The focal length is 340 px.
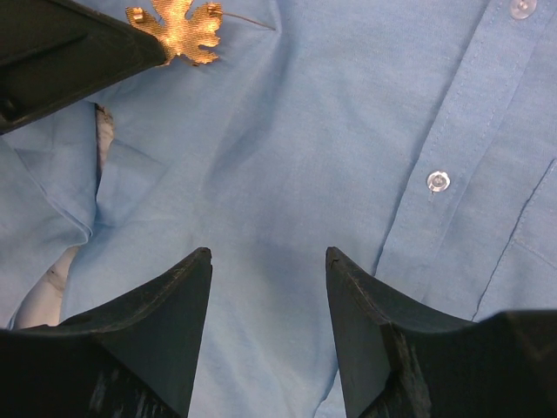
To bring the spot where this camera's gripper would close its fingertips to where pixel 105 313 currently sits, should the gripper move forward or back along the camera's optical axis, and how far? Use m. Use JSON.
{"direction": "back", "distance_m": 0.070}

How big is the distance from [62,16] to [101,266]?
15.1 centimetres

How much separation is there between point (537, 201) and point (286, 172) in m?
0.13

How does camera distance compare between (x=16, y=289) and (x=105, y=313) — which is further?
(x=16, y=289)

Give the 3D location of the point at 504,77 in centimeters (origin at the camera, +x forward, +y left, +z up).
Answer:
(16.3, -10.8, 6.4)

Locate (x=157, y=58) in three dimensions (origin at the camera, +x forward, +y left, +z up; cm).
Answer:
(17.2, 6.2, 7.7)

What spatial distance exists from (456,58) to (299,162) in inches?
3.70

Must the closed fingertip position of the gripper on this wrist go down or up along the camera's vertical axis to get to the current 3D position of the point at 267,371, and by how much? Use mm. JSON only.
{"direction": "down", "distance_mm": 81}

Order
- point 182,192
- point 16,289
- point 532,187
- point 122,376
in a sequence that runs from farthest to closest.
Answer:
1. point 16,289
2. point 182,192
3. point 532,187
4. point 122,376

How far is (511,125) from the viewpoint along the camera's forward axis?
0.545ft

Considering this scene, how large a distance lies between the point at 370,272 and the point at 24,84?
0.625ft

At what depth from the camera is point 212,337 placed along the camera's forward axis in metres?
0.22

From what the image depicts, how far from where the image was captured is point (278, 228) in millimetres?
195

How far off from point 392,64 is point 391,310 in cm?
14.3

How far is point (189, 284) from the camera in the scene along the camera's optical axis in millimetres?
113

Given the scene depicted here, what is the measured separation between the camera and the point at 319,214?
0.639 ft

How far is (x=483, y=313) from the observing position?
183mm

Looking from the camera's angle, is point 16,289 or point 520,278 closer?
point 520,278

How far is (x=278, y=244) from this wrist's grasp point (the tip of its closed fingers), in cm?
4.7

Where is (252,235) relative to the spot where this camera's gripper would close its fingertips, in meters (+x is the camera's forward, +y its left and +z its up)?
(0.044, 0.010, 0.006)

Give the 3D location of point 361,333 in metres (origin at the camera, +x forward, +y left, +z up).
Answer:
(0.083, -0.020, -0.030)

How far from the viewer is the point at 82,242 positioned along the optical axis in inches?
8.56

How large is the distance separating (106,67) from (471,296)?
0.22 metres

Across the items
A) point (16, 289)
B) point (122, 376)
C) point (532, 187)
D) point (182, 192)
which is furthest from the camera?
point (16, 289)

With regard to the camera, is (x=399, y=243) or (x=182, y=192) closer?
(x=399, y=243)

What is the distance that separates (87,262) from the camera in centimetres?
23.7

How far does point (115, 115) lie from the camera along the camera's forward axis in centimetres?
21.7
